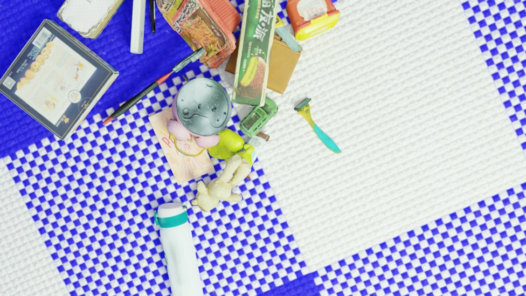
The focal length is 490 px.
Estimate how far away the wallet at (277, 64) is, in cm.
100.9
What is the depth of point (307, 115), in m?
1.003
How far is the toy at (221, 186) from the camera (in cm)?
99.8
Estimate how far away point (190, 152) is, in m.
1.021
